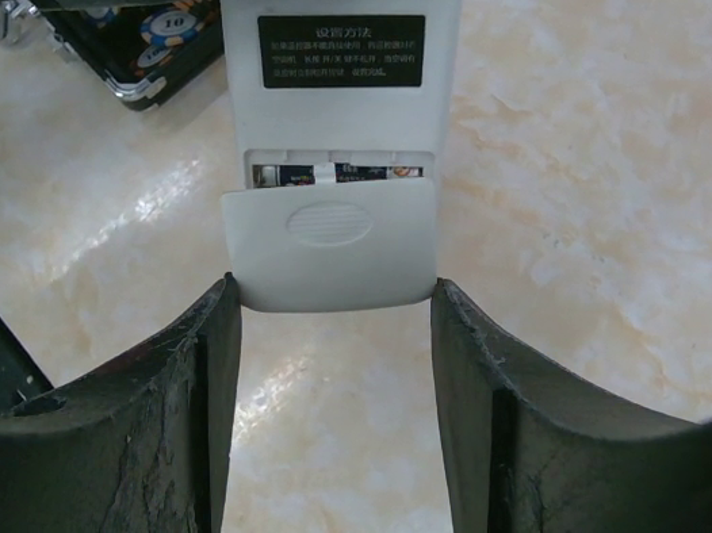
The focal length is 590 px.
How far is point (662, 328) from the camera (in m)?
0.331
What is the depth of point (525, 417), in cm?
6.9
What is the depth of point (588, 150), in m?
0.357
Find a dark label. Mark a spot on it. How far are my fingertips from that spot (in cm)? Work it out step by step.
Where the fingertips would meet: at (339, 293), depth ~ 14.9 cm
Dark label: at (352, 49), depth ~ 13.2 cm
Forward = object depth - fingertip depth = 13.2 - 14.9 = -1.7 cm
Right of the fingertips ~ 0.3 cm
Down from the fingertips ~ -5.7 cm
Total distance = sqrt(forward**2 + right**2 + down**2) = sqrt((-1.7)**2 + 0.3**2 + (-5.7)**2) = 6.0 cm
